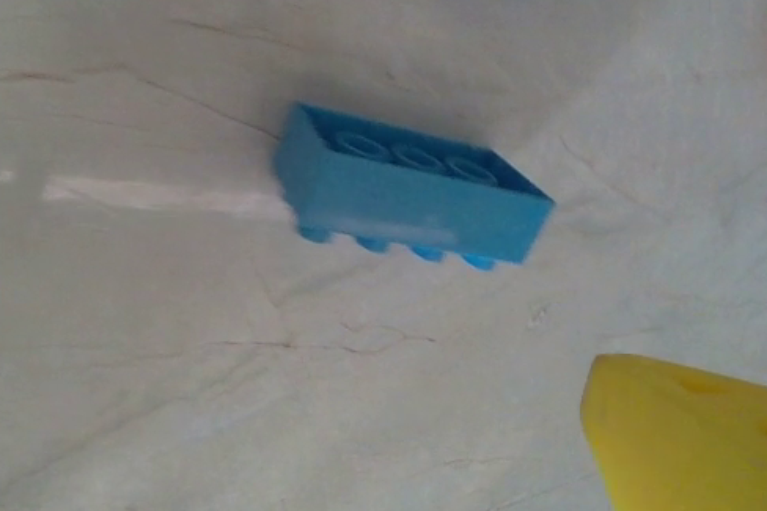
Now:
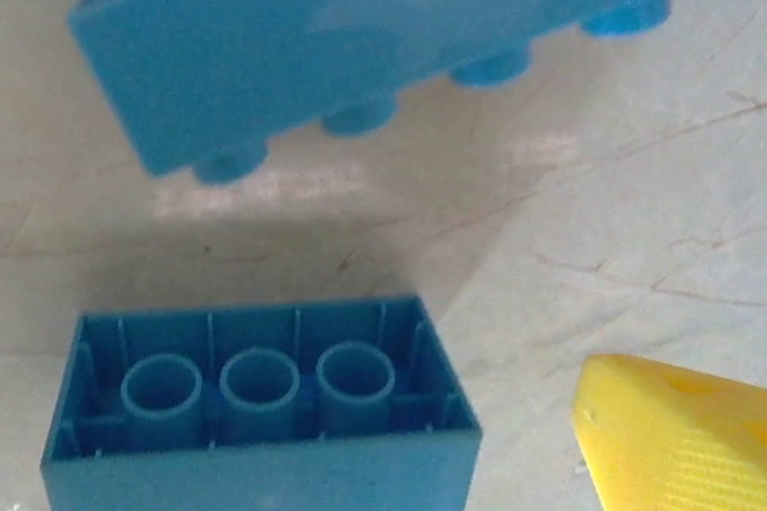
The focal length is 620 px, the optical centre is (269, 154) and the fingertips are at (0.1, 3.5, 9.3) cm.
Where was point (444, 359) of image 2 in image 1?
[520, 175]
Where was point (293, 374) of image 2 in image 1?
[434, 160]
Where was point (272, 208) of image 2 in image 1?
[436, 57]
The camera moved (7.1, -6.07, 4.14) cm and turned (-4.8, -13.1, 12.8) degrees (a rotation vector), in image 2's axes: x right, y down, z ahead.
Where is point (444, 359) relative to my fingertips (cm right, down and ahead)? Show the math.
In image 1: (520, 175)
Lens distortion: small
Corrected for the turn = (520, 175) rotated by (4.8, 13.1, -12.8) degrees = (698, 41)
Disparity in y = 41 − 359 = -318 px
Pixels from centre = 41 − 154 = -113 px
Depth = (focal length × move down − pixels from centre × move ahead) / disparity = (620 × (-6.07) − (-113) × 4.14) / (-318) = (-3763.4 − (-467.82)) / (-318) = -3295.58 / (-318) = 10.4 cm
Right of the camera = (x − centre x) × depth / focal length = (444 − 269) × 10.4 / 620 = 2.9 cm
Down from the camera = (y − centre y) × depth / focal length = (359 − 154) × 10.4 / 620 = 3.4 cm
Offset = (right, down, depth) − fingertips = (2.9, 3.4, 10.4) − (0.1, 3.5, 9.3) = (2.8, -0.1, 1.1) cm
Between the fingers? maybe
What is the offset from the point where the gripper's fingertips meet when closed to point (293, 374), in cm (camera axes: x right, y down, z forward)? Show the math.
In image 1: (434, 160)
Lens distortion: small
Corrected for the turn = (434, 160) rotated by (4.8, 13.1, -12.8) degrees = (590, 49)
Disparity in y = 49 − 374 = -325 px
Pixels from centre = 49 − 154 = -105 px
Depth = (focal length × move down − pixels from centre × move ahead) / disparity = (620 × (-6.07) − (-105) × 4.14) / (-325) = (-3763.4 − (-434.7)) / (-325) = -3328.7 / (-325) = 10.2 cm
Right of the camera = (x − centre x) × depth / focal length = (293 − 269) × 10.2 / 620 = 0.4 cm
Down from the camera = (y − centre y) × depth / focal length = (374 − 154) × 10.2 / 620 = 3.6 cm
Offset = (right, down, depth) − fingertips = (0.4, 3.6, 10.2) − (0.1, 3.5, 9.3) = (0.3, 0.1, 0.9) cm
Between the fingers? maybe
